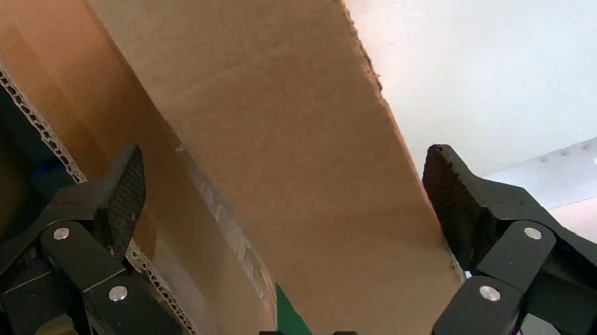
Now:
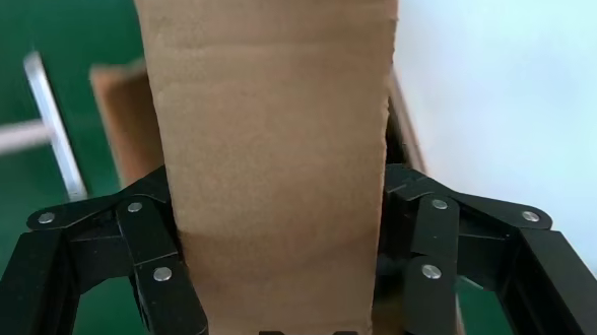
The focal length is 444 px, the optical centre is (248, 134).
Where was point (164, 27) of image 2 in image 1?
moved
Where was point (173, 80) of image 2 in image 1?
moved
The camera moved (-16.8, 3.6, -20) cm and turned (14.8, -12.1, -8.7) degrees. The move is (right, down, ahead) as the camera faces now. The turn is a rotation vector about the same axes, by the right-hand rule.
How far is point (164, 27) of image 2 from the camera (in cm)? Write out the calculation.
In image 1: it moved, so can't triangulate
Estimated depth ≈ 9.6 cm
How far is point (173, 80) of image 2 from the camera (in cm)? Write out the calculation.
In image 1: it moved, so can't triangulate
Estimated depth ≈ 10.1 cm
